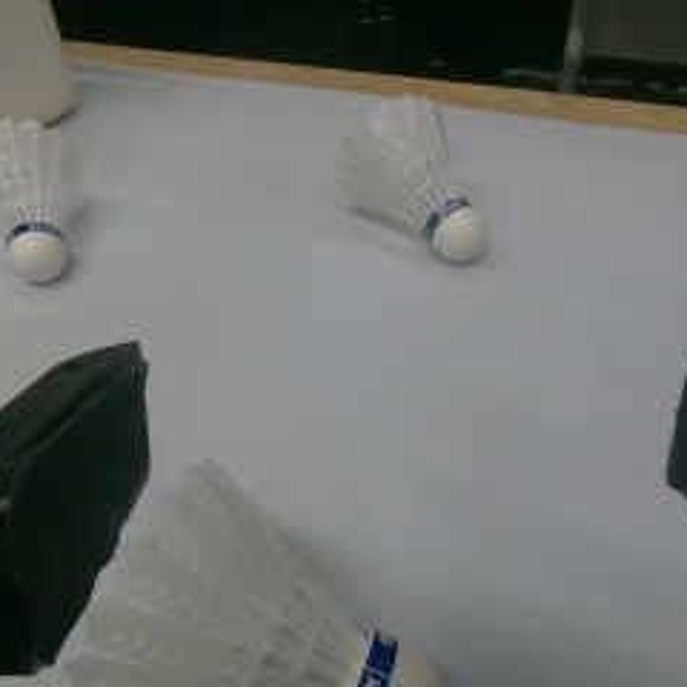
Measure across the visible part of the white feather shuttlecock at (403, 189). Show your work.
Real span ≈ 4.9 cm
Edge pixels: (362, 207), (452, 170)
Span in pixels = sqrt((452 - 362)^2 + (207 - 170)^2) = 97 px
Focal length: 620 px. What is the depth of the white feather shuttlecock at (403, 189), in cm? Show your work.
Depth = focal length * real span / span in pixels = 620 * 4.9 / 97 = 31.3 cm
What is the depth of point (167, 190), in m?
0.375
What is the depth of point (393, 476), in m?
0.217
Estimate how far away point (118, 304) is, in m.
0.298
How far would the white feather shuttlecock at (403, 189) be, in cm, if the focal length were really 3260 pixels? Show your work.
Depth = focal length * real span / span in pixels = 3260 * 4.9 / 97 = 164.7 cm
